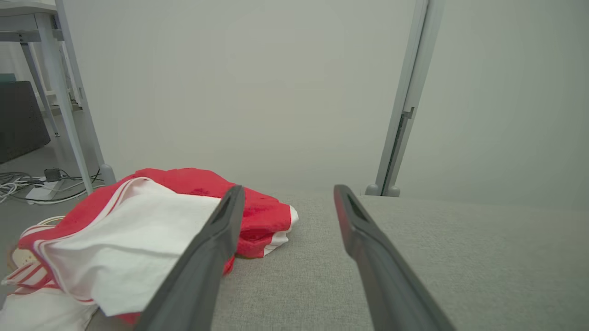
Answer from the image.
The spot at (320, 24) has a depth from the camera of 59.2 cm.
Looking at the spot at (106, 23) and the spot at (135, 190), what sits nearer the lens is the spot at (135, 190).
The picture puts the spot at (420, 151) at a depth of 71.3 cm.
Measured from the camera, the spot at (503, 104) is 63.8 cm away.
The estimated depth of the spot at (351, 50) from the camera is 61.3 cm.
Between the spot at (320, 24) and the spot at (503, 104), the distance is 57.6 cm.
